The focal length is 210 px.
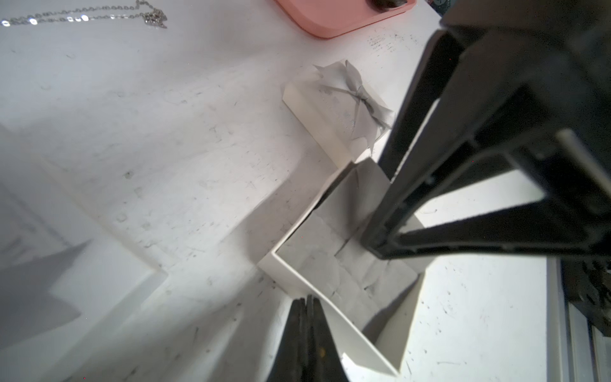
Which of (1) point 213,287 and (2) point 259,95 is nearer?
(1) point 213,287

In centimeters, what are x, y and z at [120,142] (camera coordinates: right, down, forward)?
(-9.9, -2.2, 11.5)

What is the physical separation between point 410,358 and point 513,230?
0.338 feet

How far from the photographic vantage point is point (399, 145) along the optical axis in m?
0.101

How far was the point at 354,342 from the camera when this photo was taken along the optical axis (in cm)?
9.8

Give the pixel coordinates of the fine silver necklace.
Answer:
(82,17)

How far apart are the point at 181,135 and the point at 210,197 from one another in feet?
0.135

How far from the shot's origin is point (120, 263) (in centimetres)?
6.9

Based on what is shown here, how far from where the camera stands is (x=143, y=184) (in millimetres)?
112

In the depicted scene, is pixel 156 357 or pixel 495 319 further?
pixel 495 319

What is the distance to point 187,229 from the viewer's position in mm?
112

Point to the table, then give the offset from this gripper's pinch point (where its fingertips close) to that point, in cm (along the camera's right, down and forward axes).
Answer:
[165,132], offset (-8.2, -8.0, 3.1)

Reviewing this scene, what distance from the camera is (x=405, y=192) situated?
72mm

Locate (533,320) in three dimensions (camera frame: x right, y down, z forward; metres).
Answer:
(0.197, 0.108, 0.184)

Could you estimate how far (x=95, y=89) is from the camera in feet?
0.398

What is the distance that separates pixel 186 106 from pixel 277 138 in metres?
0.061

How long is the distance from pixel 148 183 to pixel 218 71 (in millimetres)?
92

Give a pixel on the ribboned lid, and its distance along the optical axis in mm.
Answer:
(330, 112), 158 mm

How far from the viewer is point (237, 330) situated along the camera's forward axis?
4.09 inches

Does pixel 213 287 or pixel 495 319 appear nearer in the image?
pixel 213 287
